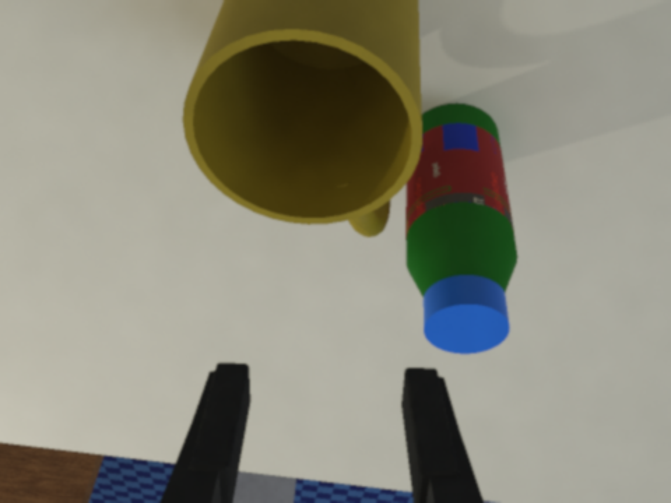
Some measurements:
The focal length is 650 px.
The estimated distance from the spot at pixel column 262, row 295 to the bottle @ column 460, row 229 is 191 millimeters.
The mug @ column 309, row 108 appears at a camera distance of 254 millimeters.
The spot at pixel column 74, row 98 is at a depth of 300 millimeters.
